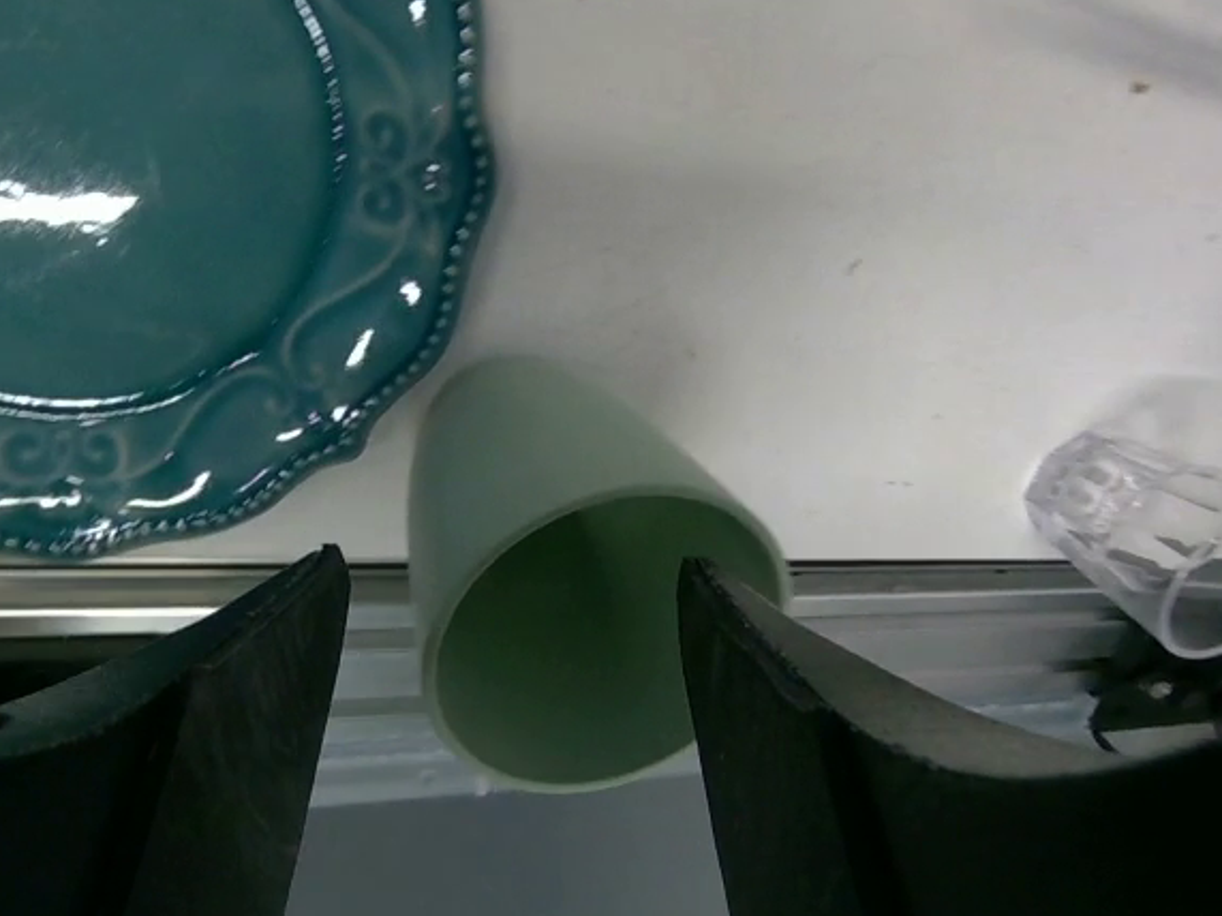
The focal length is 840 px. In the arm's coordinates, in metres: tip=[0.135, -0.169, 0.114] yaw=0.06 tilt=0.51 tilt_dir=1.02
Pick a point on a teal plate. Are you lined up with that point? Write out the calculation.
Teal plate: pixel (176, 187)
Spot straight below the gripper: (486, 523)
Offset right in the image ≈ -0.054 m
Offset up in the image ≈ 0.052 m
Image right, in the arm's axes = (cos(yaw), sin(yaw)) = (cos(0.06), sin(0.06)) = (0.998, 0.060)
Image up, in the arm's axes = (-sin(yaw), cos(yaw)) = (-0.060, 0.998)
Move = offset right × image right + offset up × image up = -0.054 × (0.998, 0.060) + 0.052 × (-0.060, 0.998) = (-0.057, 0.049) m
Target = tip + move = (0.135, -0.169) + (-0.057, 0.049) = (0.078, -0.120) m
Distance to move = √((-0.057)² + 0.049²) = 0.075 m
Lined up (within 0.02 m)? 0.075 ≥ 0.02, so no
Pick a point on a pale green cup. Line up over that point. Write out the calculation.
Pale green cup: pixel (568, 623)
Spot straight below the gripper: (486, 523)
Offset right in the image ≈ 0.028 m
Offset up in the image ≈ -0.054 m
Image right, in the arm's axes = (cos(yaw), sin(yaw)) = (cos(0.06), sin(0.06)) = (0.998, 0.060)
Image up, in the arm's axes = (-sin(yaw), cos(yaw)) = (-0.060, 0.998)
Move = offset right × image right + offset up × image up = 0.028 × (0.998, 0.060) + (-0.054) × (-0.060, 0.998) = (0.031, -0.052) m
Target = tip + move = (0.135, -0.169) + (0.031, -0.052) = (0.166, -0.221) m
Distance to move = √(0.031² + (-0.052)²) = 0.061 m
Lined up already (within 0.02 m)? 0.061 ≥ 0.02, so no
